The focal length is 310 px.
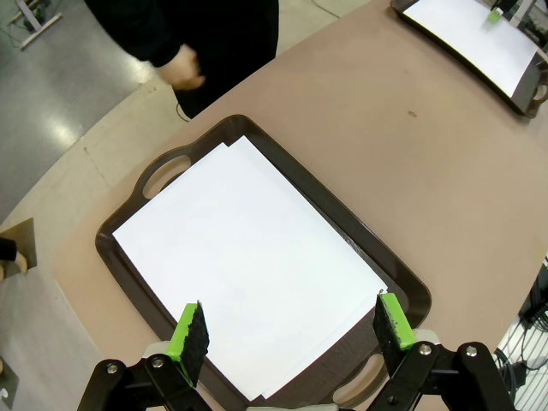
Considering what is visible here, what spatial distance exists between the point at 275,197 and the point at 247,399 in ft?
0.902

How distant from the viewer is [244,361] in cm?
36.6

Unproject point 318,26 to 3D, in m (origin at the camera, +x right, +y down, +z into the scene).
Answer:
(0.258, -1.217, 1.677)

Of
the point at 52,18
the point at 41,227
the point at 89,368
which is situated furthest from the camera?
the point at 52,18

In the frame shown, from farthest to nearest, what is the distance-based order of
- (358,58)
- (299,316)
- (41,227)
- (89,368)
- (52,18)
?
(52,18), (41,227), (89,368), (358,58), (299,316)

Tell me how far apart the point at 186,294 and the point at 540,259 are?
0.590m

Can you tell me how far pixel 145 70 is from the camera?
1618mm

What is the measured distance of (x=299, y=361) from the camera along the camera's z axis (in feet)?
1.200

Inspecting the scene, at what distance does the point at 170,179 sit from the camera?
43.0cm

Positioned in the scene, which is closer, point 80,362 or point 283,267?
point 283,267

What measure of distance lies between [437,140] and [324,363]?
1.269 feet

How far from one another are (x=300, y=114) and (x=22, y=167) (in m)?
1.918

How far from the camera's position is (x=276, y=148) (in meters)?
0.422

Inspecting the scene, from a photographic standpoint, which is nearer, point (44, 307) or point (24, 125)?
point (44, 307)

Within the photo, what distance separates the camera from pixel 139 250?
40.3 cm

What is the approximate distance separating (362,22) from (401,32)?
0.275 feet

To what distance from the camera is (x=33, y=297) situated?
1.241 meters

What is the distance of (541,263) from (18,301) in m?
2.111

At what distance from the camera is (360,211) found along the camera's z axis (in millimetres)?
423

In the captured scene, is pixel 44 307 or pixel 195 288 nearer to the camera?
pixel 195 288

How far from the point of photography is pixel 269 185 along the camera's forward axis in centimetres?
42.7

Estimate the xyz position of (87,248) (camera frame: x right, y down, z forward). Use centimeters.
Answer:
(-28.7, 4.5, 40.3)

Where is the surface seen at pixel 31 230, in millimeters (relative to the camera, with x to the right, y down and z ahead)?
(-1394, 67, 1349)
